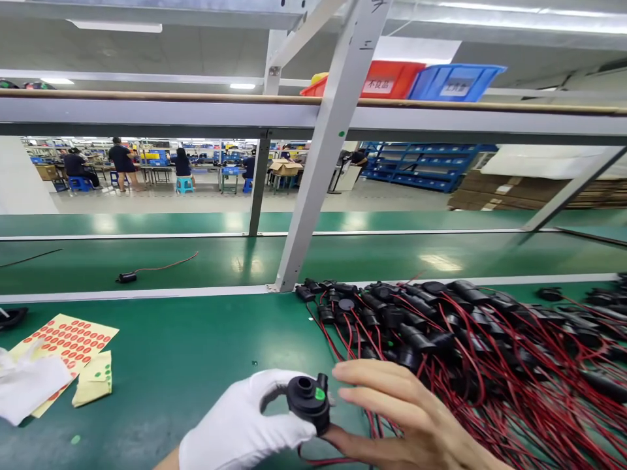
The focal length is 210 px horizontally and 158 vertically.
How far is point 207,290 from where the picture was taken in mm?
519

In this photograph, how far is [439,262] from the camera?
212.2 centimetres

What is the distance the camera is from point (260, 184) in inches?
31.68

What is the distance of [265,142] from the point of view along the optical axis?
0.722m

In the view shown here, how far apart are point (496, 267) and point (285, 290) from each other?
1.629 m

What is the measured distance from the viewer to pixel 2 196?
94.7cm

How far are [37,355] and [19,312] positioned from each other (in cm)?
15.8

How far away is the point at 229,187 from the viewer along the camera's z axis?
15.299 feet

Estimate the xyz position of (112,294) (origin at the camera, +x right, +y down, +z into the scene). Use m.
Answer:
(-0.497, 0.215, 0.387)

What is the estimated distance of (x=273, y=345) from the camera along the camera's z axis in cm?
43.5

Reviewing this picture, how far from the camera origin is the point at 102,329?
0.311 meters

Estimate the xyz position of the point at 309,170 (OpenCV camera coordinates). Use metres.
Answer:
(-0.010, -0.161, 0.427)

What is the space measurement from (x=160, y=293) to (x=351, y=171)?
20.066 feet

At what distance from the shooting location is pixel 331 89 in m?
0.357

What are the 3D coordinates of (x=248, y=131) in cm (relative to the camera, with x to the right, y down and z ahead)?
(-20.0, -45.5, 66.1)
